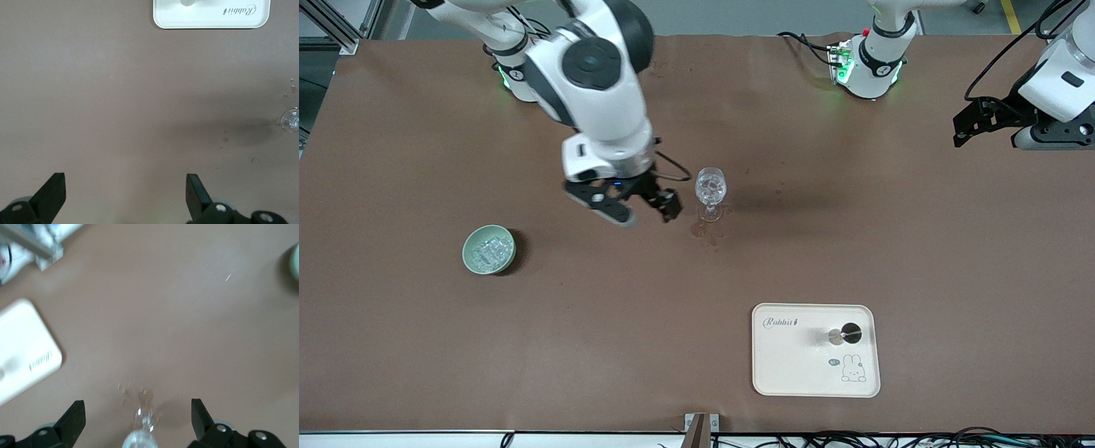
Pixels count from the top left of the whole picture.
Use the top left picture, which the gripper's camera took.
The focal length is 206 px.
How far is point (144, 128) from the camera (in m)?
0.621
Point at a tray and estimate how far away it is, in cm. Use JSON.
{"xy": [243, 16], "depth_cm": 55.5}
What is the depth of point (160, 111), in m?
0.610
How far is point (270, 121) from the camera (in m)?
0.605
